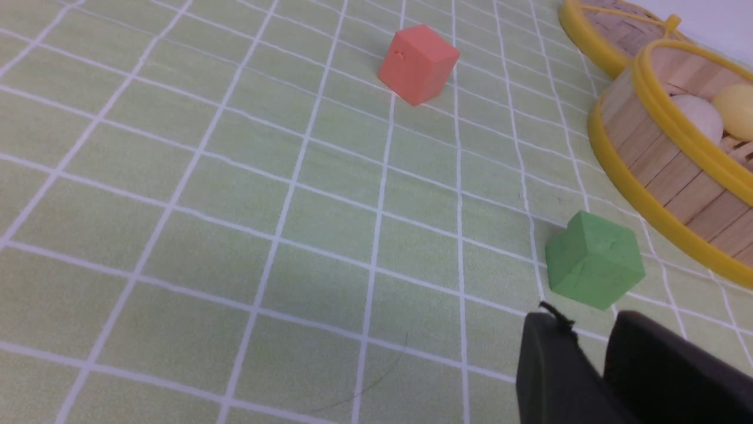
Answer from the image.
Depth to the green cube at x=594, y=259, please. 27.7cm.
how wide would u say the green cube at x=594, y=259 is 5.4cm.
